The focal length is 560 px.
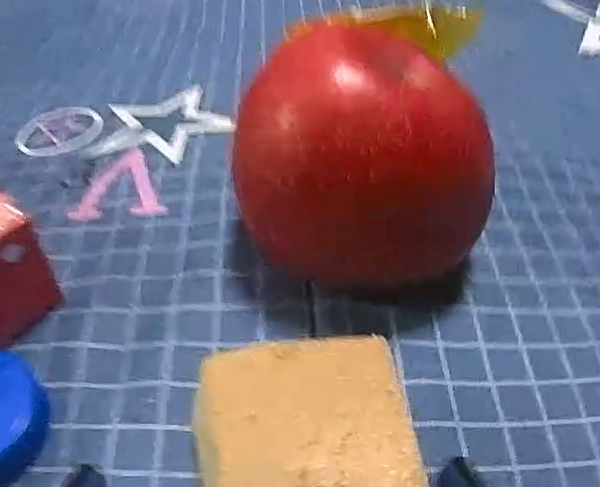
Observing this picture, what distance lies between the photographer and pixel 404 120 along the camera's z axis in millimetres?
129

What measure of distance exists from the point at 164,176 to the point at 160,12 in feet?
0.650

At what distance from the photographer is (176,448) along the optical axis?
0.386 ft

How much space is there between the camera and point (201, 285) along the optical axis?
155mm

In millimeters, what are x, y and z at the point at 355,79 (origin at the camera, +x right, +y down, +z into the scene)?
(13, -40, 130)

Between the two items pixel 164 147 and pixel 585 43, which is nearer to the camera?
pixel 164 147

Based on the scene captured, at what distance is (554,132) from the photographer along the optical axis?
9.15 inches

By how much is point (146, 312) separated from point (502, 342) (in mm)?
97

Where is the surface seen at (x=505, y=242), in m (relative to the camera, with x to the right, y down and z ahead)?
(0.067, -0.002, 0.173)

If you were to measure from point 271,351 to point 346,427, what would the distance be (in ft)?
0.075

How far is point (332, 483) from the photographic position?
0.092 m

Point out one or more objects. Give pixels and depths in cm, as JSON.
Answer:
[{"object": "tan sponge block", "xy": [310, 453], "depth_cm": 9.6}]

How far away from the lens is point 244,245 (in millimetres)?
168

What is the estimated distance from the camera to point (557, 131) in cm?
23.3

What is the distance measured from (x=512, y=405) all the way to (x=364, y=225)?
5.8 cm

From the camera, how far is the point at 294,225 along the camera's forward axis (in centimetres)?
13.7

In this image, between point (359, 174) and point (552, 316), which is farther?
point (552, 316)

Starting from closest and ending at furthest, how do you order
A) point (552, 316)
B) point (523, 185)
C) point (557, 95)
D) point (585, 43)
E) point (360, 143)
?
1. point (360, 143)
2. point (552, 316)
3. point (523, 185)
4. point (557, 95)
5. point (585, 43)
